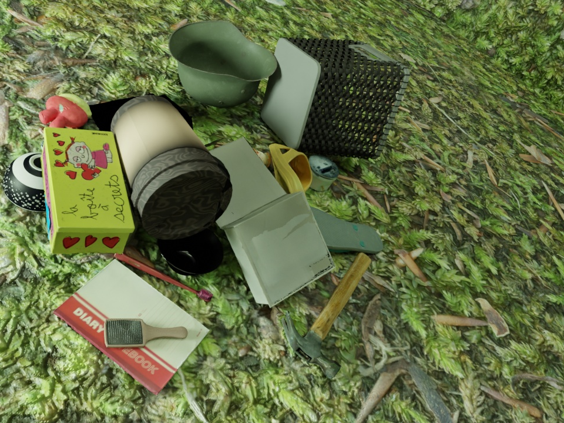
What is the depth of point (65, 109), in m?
1.11
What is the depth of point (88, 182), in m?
0.85
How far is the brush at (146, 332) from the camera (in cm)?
86.0
